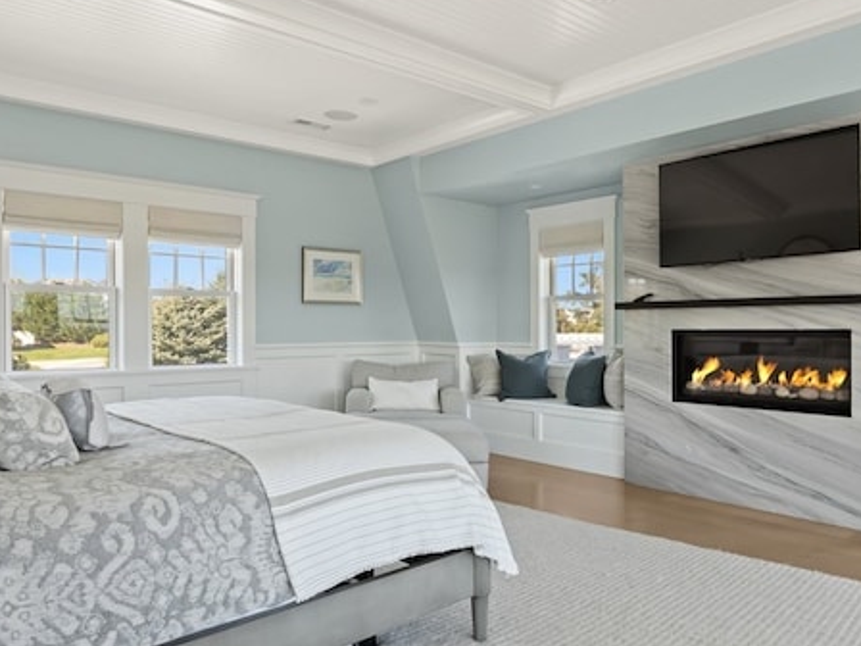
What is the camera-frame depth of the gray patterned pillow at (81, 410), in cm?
222.3
